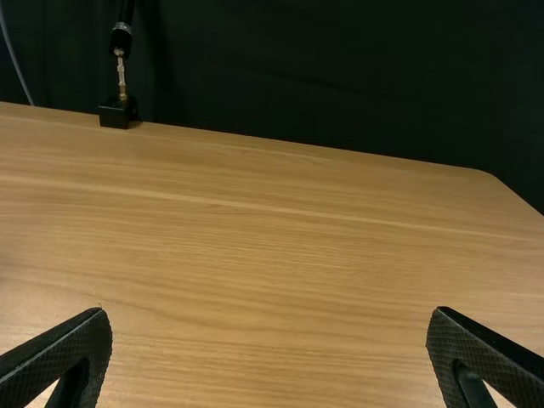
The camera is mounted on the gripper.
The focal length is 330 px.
does the spot at pixel column 391, row 321 sit further than 67 centimeters away from the lens
Yes or no? No
From the camera, how far is the spot at pixel column 494, row 179? 61.0 centimeters, roughly.
what is distance of the spot at pixel column 17, row 122 to the camera 51.7 centimeters.
